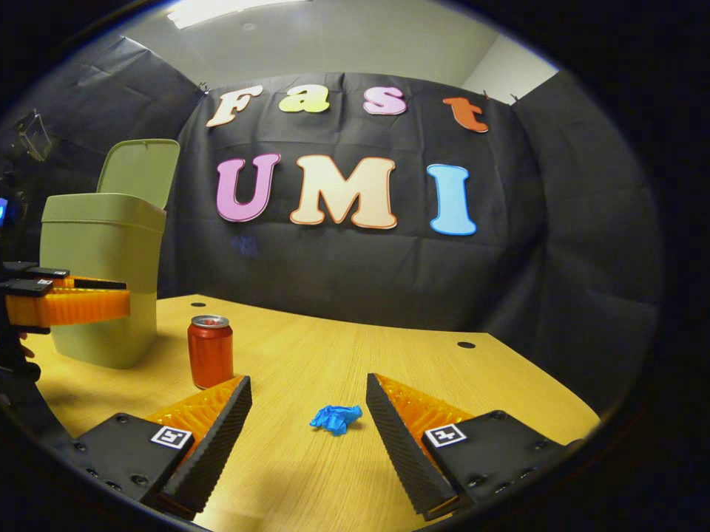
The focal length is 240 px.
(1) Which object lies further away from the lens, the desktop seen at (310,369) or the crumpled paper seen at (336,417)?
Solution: The desktop
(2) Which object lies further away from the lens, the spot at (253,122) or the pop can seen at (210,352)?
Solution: The spot at (253,122)
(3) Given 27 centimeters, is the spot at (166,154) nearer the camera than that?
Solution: No
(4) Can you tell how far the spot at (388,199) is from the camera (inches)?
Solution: Around 30 inches
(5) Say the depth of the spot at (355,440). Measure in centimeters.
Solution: Around 20 centimeters
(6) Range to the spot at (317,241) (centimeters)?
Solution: Around 80 centimeters
